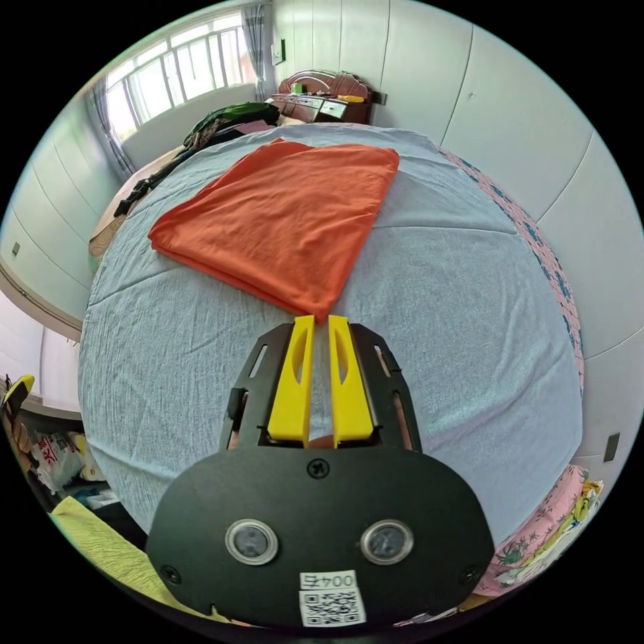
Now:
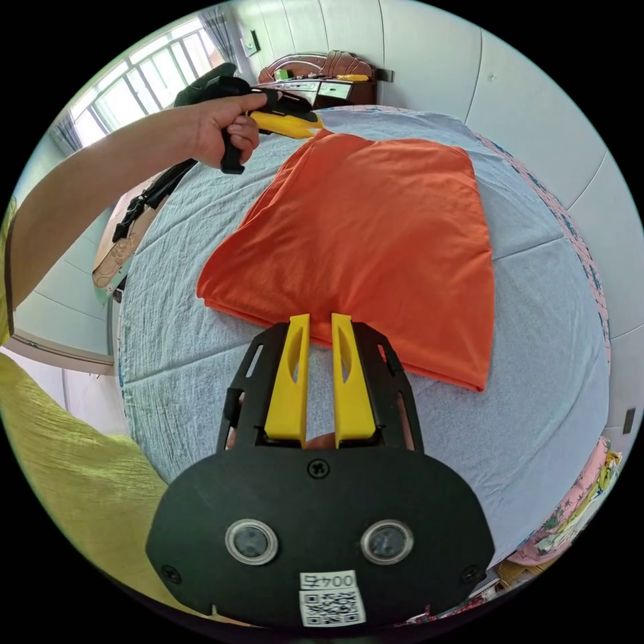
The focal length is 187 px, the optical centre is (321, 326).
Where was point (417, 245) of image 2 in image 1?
[294, 210]
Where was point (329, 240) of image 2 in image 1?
[233, 209]
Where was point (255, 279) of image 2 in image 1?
[181, 230]
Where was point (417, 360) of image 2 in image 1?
[255, 280]
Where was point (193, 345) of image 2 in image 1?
[137, 274]
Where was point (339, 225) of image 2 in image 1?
[244, 200]
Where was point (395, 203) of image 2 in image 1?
[294, 186]
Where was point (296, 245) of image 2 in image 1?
[212, 212]
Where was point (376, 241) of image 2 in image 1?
[263, 208]
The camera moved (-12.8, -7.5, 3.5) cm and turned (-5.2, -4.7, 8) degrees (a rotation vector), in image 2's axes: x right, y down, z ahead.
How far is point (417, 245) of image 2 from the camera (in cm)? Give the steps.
Same point in image 1: (294, 210)
Lens distortion: too large to triangulate
Depth by eye ≈ 15.4 cm
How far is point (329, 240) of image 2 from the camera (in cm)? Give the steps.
Same point in image 1: (233, 209)
Lens distortion: too large to triangulate
Depth by eye ≈ 16.2 cm
